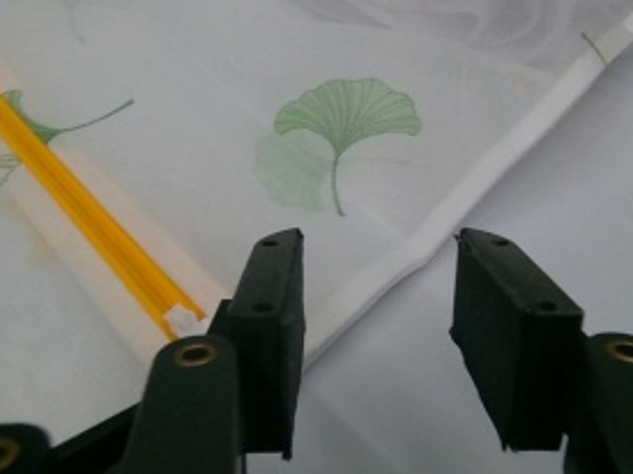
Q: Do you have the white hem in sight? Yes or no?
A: yes
